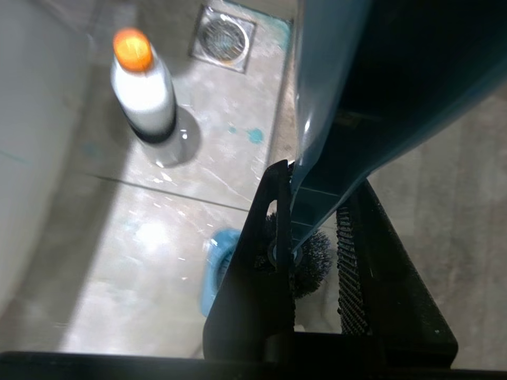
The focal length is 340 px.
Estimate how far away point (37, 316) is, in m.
0.478
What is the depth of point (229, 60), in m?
0.595
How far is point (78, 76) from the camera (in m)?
0.510
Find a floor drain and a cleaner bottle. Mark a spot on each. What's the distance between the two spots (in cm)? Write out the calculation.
Floor drain: pixel (222, 39), depth ≈ 59.8 cm
Cleaner bottle: pixel (143, 95), depth ≈ 32.5 cm
Gap in the image plane ≈ 17.7 cm
Depth gap = 59.8 − 32.5 = 27.3 cm
Distance = √(gap in the image plane² + depth gap²) = √(17.7² + 27.3²) = 32.5 cm
